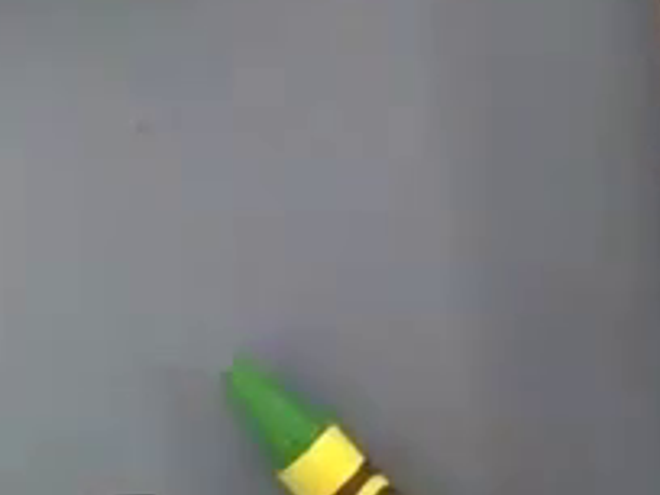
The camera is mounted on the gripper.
The point at (509, 111) lies at roughly 9.9 cm from the camera.
A string stretched from the point at (30, 415) to the point at (289, 357) would measure 2.4 cm.
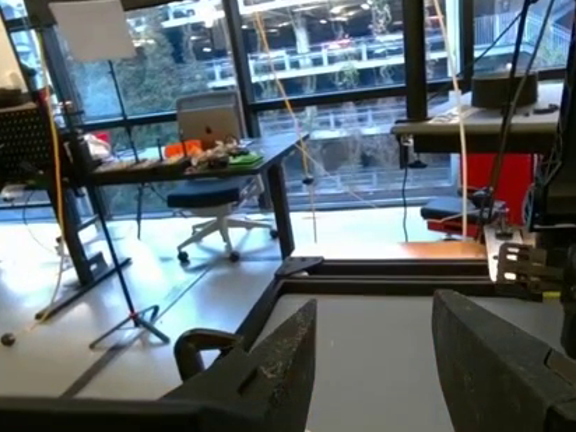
The point at (222, 260) lies at roughly 303.8 cm from the camera.
A string stretched from the point at (222, 260) to the point at (120, 21) would measure 169.5 cm.
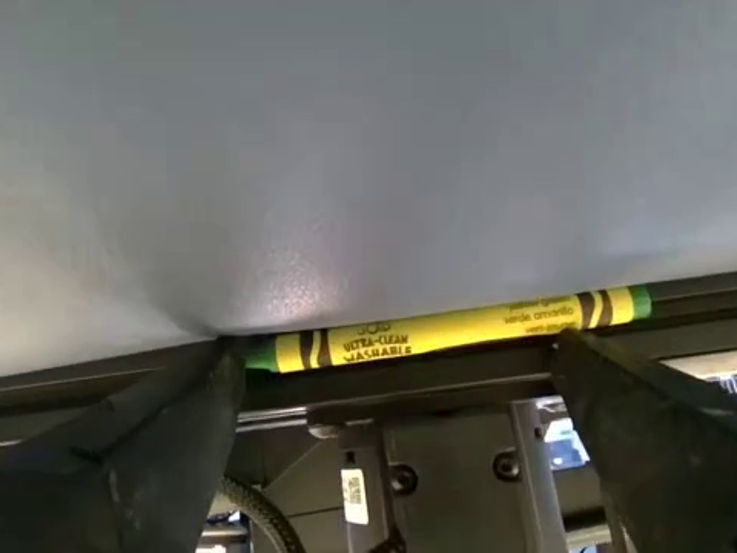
The point at (215, 390) lies at roughly 8.8 cm from the camera.
A string stretched from the point at (200, 430) to the point at (358, 240) would measure 4.3 cm.
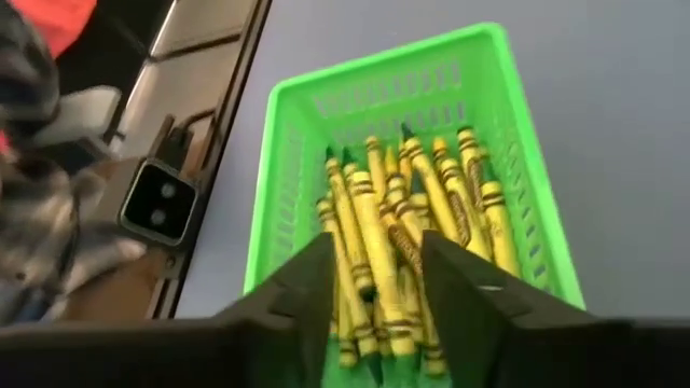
The point at (380, 314) lies at roughly 14.6 cm from the camera.
A string stretched from the point at (514, 89) to the point at (380, 314) would measure 10.2 cm.
